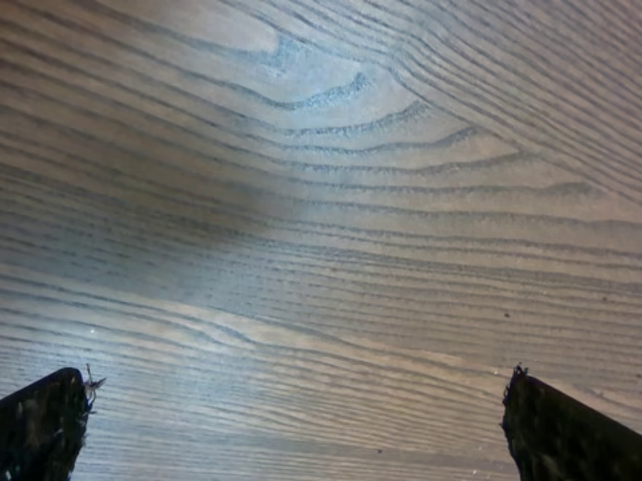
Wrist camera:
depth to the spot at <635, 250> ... 272 millimeters
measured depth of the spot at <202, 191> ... 180 millimeters
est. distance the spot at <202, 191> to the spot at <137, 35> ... 62 millimeters
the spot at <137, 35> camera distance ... 152 millimeters
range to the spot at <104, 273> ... 180 millimeters
